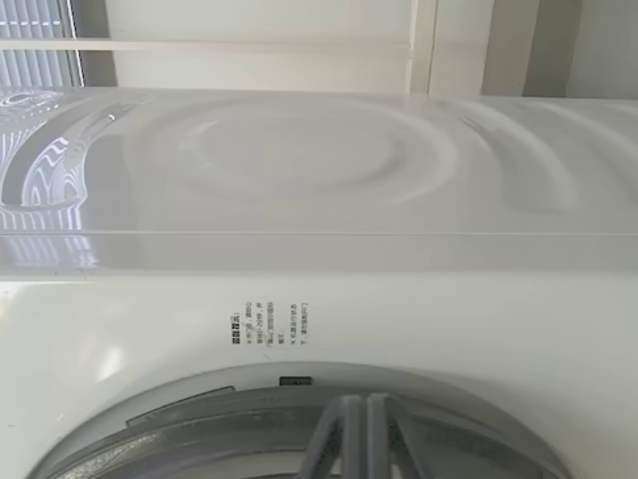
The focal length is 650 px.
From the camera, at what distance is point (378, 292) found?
0.348 m

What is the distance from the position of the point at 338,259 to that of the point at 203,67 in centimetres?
76.3

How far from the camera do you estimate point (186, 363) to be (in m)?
0.369

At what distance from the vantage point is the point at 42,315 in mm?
354

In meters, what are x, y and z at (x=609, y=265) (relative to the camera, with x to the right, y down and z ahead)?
(0.164, 0.015, 0.353)

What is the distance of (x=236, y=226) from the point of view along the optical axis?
1.277 feet

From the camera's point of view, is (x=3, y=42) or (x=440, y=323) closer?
(x=440, y=323)

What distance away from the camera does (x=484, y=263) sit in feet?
1.158

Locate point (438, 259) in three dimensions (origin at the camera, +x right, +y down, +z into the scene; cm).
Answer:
(6.8, 1.2, 35.5)

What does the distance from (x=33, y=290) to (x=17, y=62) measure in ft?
2.623

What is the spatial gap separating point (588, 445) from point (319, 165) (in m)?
0.269

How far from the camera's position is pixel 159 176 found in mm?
456

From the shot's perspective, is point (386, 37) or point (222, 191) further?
point (386, 37)

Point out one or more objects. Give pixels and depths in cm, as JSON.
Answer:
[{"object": "washing machine", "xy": [425, 233], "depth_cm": 38.3}]

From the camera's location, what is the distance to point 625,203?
1.393 feet

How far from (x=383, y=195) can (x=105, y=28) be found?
0.741m

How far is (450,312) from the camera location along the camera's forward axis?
13.91 inches

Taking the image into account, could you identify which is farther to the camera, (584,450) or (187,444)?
(584,450)
